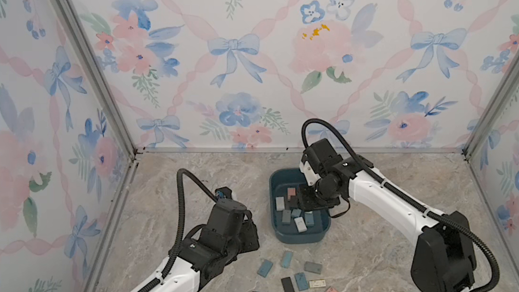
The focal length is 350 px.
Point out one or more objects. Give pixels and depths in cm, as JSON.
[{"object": "pink eraser", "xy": [330, 291], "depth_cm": 90.4}, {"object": "grey eraser top", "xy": [311, 267], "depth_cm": 95.5}, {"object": "blue eraser", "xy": [302, 282], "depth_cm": 92.2}, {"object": "blue eraser", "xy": [264, 268], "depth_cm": 94.9}, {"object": "black eraser", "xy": [287, 284], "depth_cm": 92.2}]
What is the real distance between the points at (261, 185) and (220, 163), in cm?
17.1
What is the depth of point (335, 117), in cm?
116.1
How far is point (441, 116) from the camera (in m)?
1.153
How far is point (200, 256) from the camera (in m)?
0.592
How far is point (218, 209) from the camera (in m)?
0.633
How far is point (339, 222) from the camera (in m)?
1.046
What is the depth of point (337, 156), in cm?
77.3
